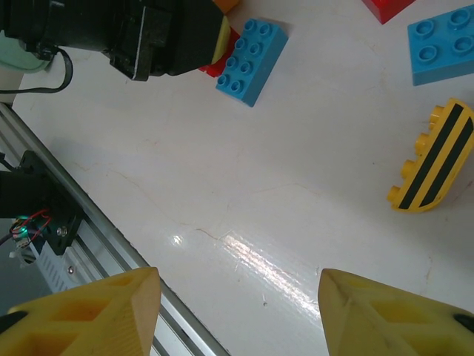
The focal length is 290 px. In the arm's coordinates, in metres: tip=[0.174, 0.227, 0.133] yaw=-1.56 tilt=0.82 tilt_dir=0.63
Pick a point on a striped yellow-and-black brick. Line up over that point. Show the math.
Striped yellow-and-black brick: pixel (429, 167)
Where the gripper would land: (334, 254)
Offset right in the picture ≈ 0.058 m
Offset up in the picture ≈ 0.048 m
Picture right, in the arm's axes = (cos(yaw), sin(yaw)) = (cos(-1.56), sin(-1.56)) = (0.011, -1.000)
Picture up, in the arm's axes = (-sin(yaw), cos(yaw)) = (1.000, 0.011)
Move = offset right * picture right + offset up * picture up = 0.058 * (0.011, -1.000) + 0.048 * (1.000, 0.011) = (0.049, -0.057) m
Goal = tip + move = (0.174, 0.227) + (0.049, -0.057) = (0.223, 0.170) m
Length of the move = sqrt(0.049^2 + (-0.057)^2) = 0.075 m
Lined up already (within 0.02 m)? 0.075 >= 0.02, so no
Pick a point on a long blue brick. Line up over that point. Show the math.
Long blue brick: pixel (252, 52)
Where the gripper would land: (334, 254)
Offset right in the picture ≈ -0.050 m
Offset up in the picture ≈ 0.154 m
Picture right, in the arm's axes = (cos(yaw), sin(yaw)) = (cos(-1.56), sin(-1.56)) = (0.011, -1.000)
Picture up, in the arm's axes = (-sin(yaw), cos(yaw)) = (1.000, 0.011)
Move = offset right * picture right + offset up * picture up = -0.050 * (0.011, -1.000) + 0.154 * (1.000, 0.011) = (0.153, 0.052) m
Goal = tip + move = (0.174, 0.227) + (0.153, 0.052) = (0.327, 0.279) m
Length of the move = sqrt(0.153^2 + 0.052^2) = 0.162 m
Lined up already (within 0.02 m)? 0.162 >= 0.02, so no
